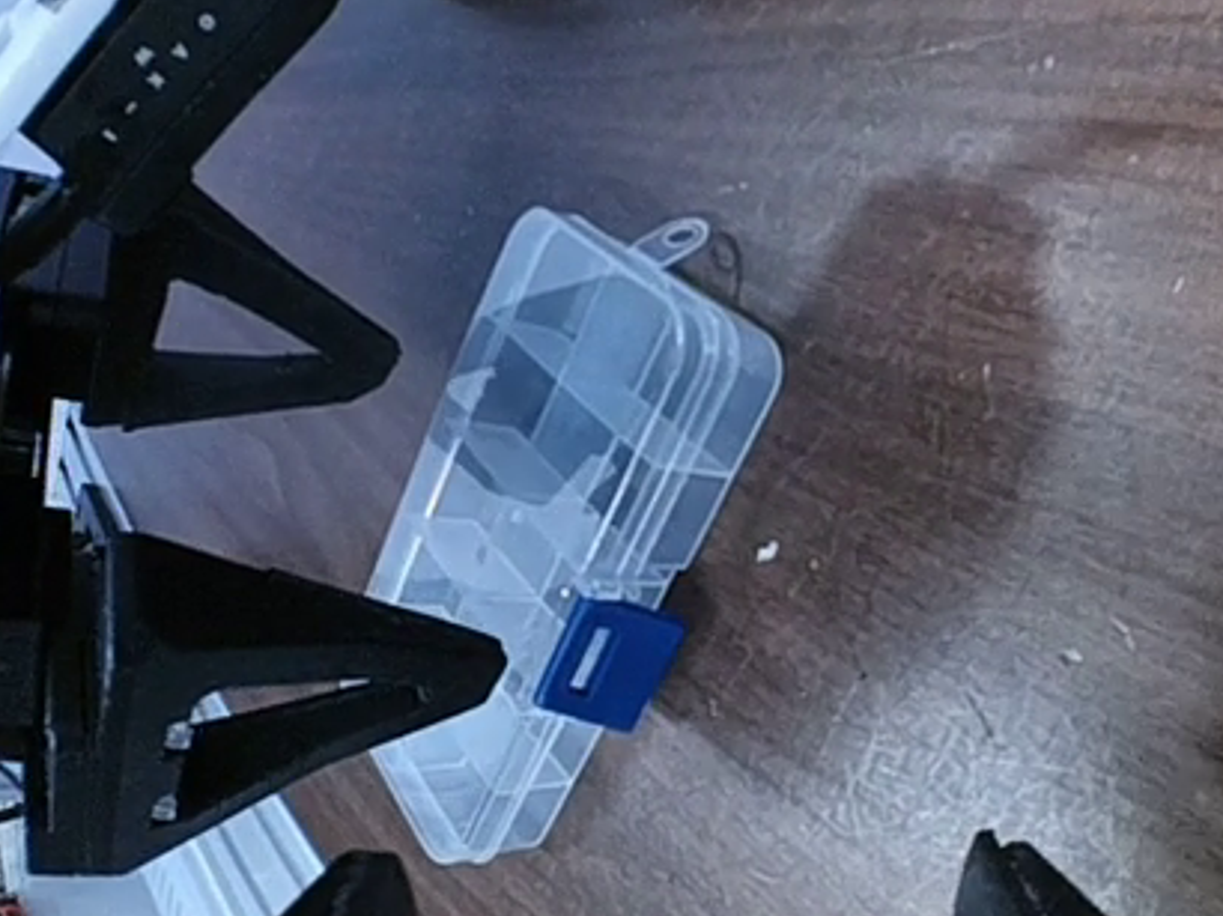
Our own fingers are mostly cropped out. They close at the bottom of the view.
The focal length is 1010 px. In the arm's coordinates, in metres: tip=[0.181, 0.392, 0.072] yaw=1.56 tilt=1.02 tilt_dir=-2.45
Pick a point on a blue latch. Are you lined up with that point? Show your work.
Blue latch: pixel (615, 651)
Going straight down, the gripper lands at: (990, 817)
Offset right in the image ≈ -0.062 m
Offset up in the image ≈ 0.027 m
Image right, in the arm's axes = (cos(yaw), sin(yaw)) = (cos(1.56), sin(1.56)) = (0.011, 1.000)
Image up, in the arm's axes = (-sin(yaw), cos(yaw)) = (-1.000, 0.011)
Move = offset right × image right + offset up × image up = -0.062 × (0.011, 1.000) + 0.027 × (-1.000, 0.011) = (-0.028, -0.062) m
New position = tip + move = (0.181, 0.392) + (-0.028, -0.062) = (0.153, 0.330) m
Length of the move = √((-0.028)² + (-0.062)²) = 0.068 m
Lined up (within 0.02 m)? 0.068 ≥ 0.02, so no
